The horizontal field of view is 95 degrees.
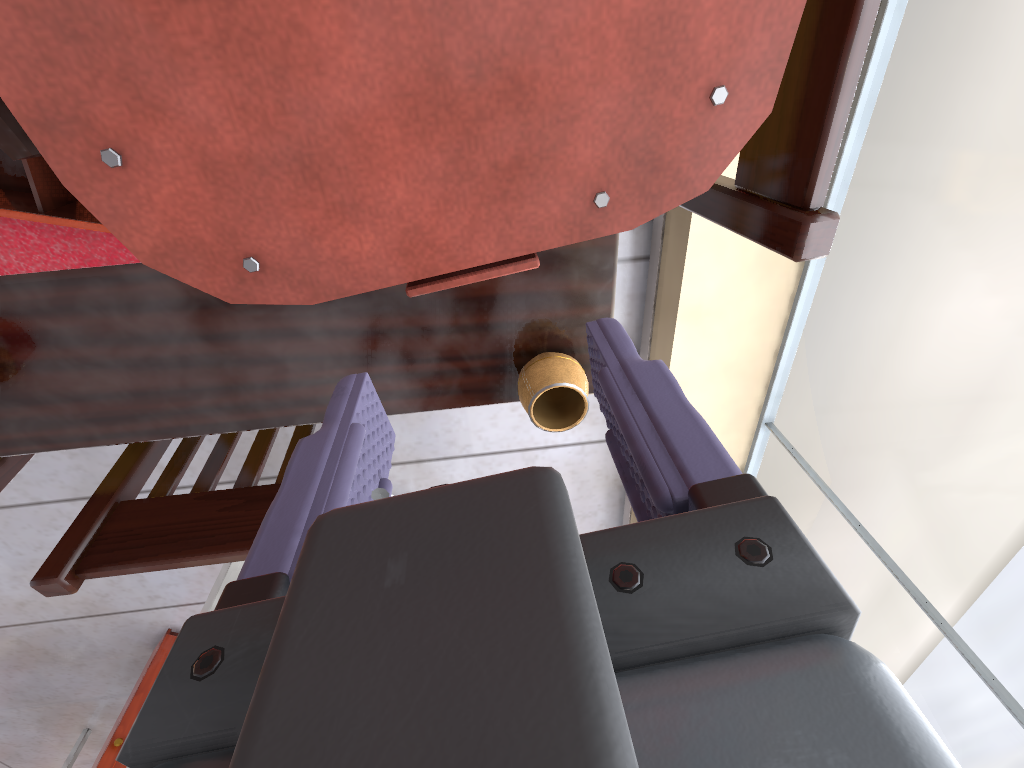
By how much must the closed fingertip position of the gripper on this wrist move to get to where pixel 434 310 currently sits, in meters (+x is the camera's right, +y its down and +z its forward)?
(-0.086, -0.090, 0.422)

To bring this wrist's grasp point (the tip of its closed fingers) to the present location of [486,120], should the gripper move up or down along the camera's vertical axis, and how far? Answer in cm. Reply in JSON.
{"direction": "up", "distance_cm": 7.9}

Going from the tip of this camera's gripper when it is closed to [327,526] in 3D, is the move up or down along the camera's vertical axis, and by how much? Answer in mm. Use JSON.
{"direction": "down", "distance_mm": 17}

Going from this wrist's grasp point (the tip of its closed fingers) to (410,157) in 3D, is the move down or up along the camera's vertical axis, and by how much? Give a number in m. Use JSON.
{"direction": "up", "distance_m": 0.070}

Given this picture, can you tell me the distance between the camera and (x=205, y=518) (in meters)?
0.685

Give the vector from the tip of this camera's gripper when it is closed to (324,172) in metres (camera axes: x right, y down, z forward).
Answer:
(-0.049, -0.065, -0.012)

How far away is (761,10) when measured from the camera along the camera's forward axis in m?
0.133

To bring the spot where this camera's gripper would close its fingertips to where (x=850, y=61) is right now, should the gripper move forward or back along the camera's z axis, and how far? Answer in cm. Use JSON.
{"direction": "forward", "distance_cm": 22.0}

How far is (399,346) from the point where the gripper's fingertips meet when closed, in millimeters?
467

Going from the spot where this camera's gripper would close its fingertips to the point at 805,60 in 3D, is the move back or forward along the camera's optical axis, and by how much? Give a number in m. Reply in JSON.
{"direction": "forward", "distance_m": 0.255}

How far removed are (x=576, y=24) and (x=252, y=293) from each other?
0.438 feet

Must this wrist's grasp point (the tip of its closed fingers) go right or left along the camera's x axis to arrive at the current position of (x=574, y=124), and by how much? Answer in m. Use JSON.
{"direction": "right", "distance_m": 0.028}

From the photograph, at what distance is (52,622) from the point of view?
2.054m

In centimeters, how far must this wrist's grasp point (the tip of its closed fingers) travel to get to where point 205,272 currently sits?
10.2

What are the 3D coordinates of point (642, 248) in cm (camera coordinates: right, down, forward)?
(37.4, -38.9, 135.0)

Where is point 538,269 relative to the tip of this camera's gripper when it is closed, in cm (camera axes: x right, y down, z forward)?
(4.1, -13.6, 40.4)

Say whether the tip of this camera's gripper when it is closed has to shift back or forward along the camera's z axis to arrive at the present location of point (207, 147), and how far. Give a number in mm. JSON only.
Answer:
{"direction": "back", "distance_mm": 18}

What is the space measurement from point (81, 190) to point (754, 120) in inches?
8.25

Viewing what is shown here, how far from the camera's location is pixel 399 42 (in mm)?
130

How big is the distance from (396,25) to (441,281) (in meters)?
0.074
